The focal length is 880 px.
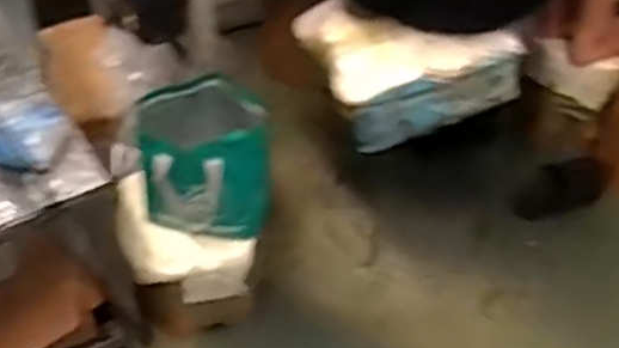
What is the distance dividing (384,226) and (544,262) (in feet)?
1.25

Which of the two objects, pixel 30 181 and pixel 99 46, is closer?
pixel 30 181

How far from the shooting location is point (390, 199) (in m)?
2.17

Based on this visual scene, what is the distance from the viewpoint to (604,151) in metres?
2.24

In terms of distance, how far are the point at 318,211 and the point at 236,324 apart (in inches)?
16.98

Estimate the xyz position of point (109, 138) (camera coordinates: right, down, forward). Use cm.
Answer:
(-42.8, -7.7, 188.5)

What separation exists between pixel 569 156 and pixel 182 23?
124.7 cm

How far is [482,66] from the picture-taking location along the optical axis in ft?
5.23

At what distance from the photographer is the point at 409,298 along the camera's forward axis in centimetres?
199.6

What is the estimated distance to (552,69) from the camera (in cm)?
220.8

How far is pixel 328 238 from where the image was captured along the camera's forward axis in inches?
82.55

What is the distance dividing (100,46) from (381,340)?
3.045 feet

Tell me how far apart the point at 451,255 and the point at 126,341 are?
0.77 m

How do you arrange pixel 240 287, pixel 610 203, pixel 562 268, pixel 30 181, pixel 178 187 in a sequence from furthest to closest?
pixel 610 203 → pixel 562 268 → pixel 240 287 → pixel 178 187 → pixel 30 181

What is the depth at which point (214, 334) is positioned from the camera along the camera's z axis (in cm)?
185.8

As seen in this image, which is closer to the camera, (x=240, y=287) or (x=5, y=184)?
(x=5, y=184)

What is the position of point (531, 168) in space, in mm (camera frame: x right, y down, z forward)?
(558, -15, 2211)

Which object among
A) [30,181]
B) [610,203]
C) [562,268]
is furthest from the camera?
[610,203]

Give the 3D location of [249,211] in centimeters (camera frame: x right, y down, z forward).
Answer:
(-11.4, 7.0, 165.4)

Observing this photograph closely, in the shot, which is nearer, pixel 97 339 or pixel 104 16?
pixel 97 339

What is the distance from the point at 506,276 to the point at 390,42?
0.68m

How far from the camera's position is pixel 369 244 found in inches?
81.75

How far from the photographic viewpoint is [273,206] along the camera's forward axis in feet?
7.39
